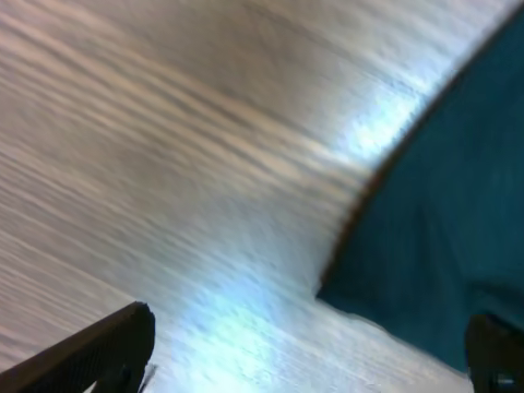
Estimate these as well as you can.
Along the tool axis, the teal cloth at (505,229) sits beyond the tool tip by 7.3 cm.
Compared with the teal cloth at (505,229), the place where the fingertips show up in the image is lower.
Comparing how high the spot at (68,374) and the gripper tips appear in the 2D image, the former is lower.
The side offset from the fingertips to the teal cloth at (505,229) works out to 9.3 cm right.
